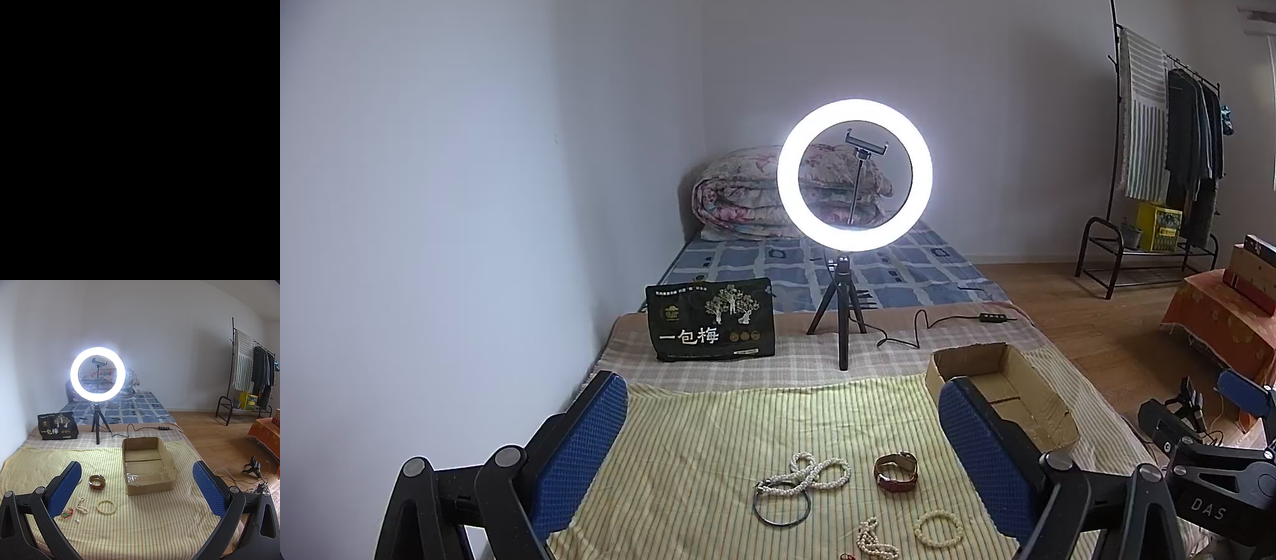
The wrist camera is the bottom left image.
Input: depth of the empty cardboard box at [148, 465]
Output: 514 mm
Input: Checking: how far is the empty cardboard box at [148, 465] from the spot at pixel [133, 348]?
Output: 1628 mm
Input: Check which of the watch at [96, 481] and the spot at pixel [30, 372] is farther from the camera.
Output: the spot at pixel [30, 372]
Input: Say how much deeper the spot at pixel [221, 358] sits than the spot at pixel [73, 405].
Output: 528 mm
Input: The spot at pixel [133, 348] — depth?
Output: 1646 mm
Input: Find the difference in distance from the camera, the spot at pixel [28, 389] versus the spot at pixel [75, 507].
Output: 302 mm
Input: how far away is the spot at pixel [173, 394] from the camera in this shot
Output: 1979 mm
